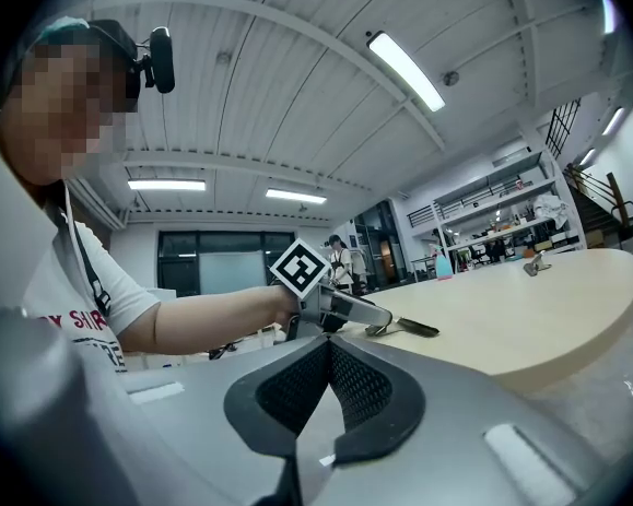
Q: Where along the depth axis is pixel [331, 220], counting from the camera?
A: 5.0m.
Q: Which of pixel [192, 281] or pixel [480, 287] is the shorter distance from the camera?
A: Pixel [480, 287].
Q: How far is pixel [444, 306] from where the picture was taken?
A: I'd estimate 0.3m.
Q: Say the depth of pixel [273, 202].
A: Approximately 3.7m.
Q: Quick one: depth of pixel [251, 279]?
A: 4.2m from the camera.
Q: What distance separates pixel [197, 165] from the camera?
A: Depth: 1.9m.
